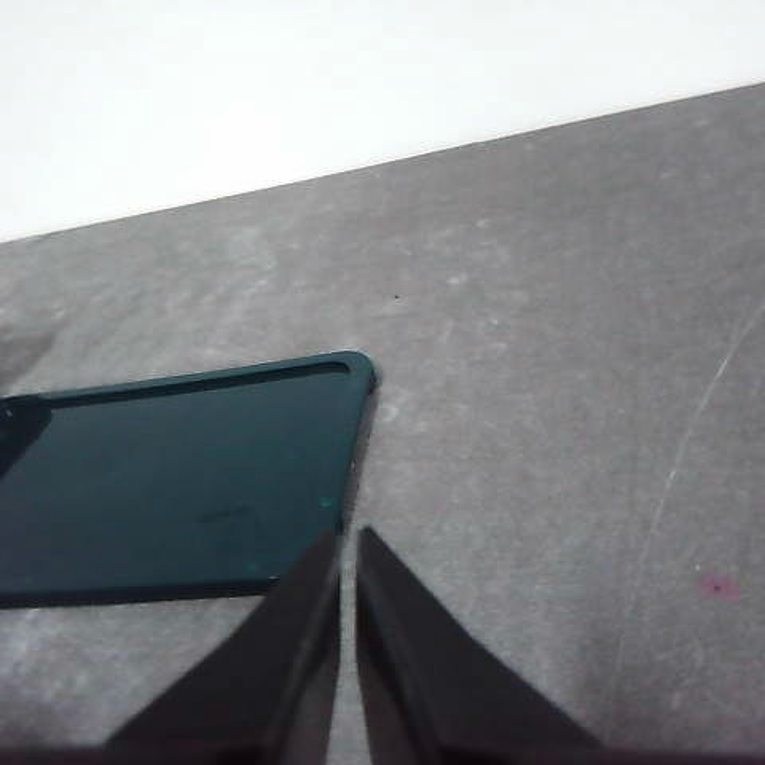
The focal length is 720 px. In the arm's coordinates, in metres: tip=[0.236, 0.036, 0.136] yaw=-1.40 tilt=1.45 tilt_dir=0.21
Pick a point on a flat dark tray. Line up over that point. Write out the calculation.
Flat dark tray: at (142, 480)
Where the gripper would land: below the image
Error right in the image ~ -0.139 m
Error up in the image ~ 0.201 m
Image right, in the arm's axes = (cos(yaw), sin(yaw)) = (cos(-1.40), sin(-1.40)) = (0.170, -0.985)
Image up, in the arm's axes = (-sin(yaw), cos(yaw)) = (0.985, 0.170)
Move = error right * image right + error up * image up = -0.139 * (0.170, -0.985) + 0.201 * (0.985, 0.170) = (0.174, 0.171) m
Target = tip + move = (0.236, 0.036) + (0.174, 0.171) = (0.410, 0.207) m
Distance to move = sqrt(0.174**2 + 0.171**2) = 0.244 m
Lined up before the move (within 0.02 m)? 0.244 >= 0.02, so no
